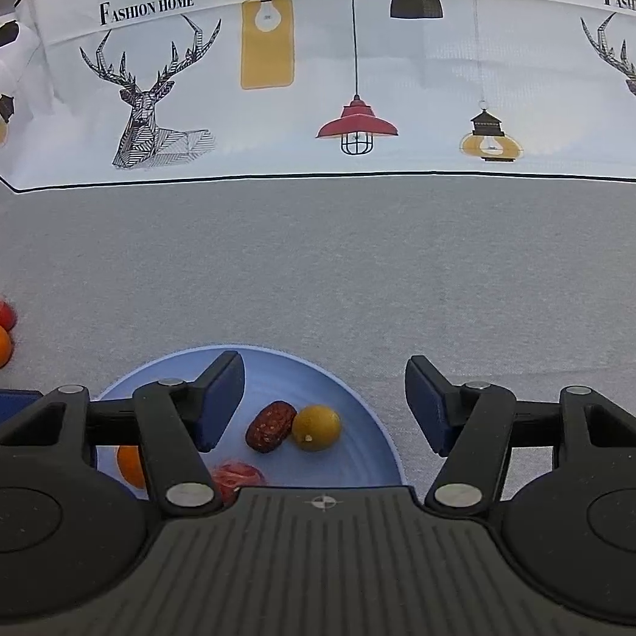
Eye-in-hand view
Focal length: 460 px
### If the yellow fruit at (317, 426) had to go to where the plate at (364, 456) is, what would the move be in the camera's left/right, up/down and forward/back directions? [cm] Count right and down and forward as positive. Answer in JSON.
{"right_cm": 2.5, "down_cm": 1.6, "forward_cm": -0.4}

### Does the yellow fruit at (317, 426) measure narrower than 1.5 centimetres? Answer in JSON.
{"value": false}

